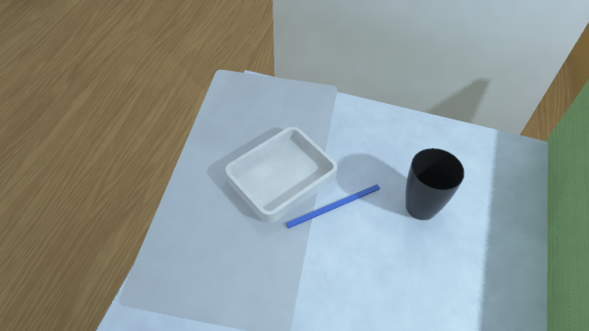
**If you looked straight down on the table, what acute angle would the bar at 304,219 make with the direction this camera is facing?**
62 deg

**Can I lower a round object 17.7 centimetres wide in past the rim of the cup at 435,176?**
no

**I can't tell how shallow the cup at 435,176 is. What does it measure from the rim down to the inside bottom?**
12.0 centimetres

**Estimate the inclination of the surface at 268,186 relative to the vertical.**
90 deg

